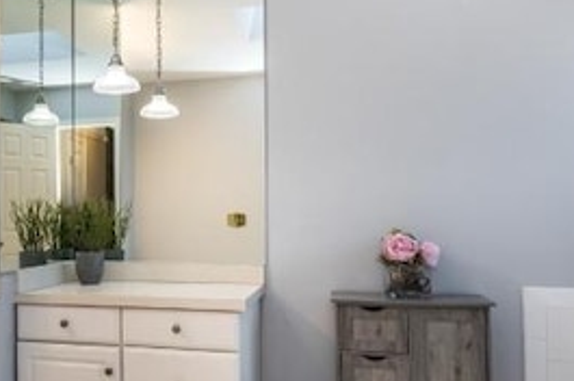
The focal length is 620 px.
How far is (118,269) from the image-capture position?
3.06 meters

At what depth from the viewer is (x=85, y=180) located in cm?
311

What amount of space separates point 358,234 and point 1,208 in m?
1.57

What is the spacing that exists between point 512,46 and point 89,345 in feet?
6.99

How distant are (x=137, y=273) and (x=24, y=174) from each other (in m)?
0.76

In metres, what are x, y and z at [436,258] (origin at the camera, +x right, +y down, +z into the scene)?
(0.57, 0.28, 2.73)

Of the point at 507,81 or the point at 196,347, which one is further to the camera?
the point at 507,81

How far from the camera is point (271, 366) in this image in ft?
9.48

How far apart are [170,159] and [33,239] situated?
79 centimetres

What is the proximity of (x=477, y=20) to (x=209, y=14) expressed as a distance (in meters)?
1.20

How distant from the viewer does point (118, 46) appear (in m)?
3.22

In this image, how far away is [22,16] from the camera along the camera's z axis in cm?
275

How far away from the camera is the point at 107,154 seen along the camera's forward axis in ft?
10.3

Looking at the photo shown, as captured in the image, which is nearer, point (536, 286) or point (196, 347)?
point (196, 347)

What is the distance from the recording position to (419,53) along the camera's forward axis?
292cm

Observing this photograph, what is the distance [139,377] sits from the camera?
2402 millimetres

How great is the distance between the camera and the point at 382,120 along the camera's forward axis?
115 inches

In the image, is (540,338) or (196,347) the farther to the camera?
(540,338)

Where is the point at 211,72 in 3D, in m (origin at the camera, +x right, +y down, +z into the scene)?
(-0.39, -0.58, 3.10)

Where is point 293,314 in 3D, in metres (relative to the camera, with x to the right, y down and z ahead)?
(0.01, 0.57, 2.90)

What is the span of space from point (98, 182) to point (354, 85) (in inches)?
52.2
